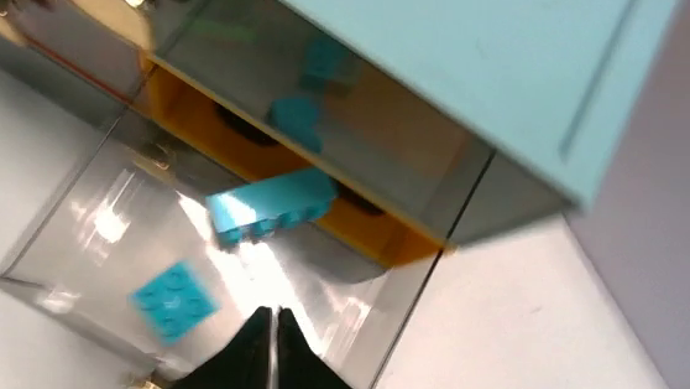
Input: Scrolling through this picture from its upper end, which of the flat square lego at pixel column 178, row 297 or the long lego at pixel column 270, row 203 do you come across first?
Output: the long lego
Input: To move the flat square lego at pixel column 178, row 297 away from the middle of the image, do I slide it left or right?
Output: left
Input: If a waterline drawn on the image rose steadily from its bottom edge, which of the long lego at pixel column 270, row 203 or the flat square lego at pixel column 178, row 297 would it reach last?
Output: the long lego
